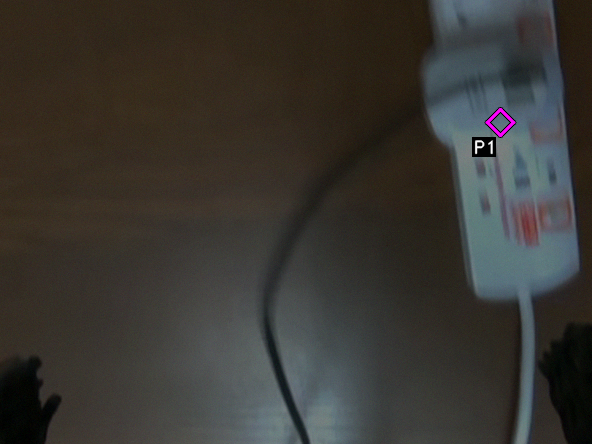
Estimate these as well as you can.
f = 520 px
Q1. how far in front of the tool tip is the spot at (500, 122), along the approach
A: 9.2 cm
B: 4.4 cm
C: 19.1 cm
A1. C: 19.1 cm

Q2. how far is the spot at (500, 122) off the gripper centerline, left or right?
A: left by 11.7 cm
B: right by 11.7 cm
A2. B: right by 11.7 cm

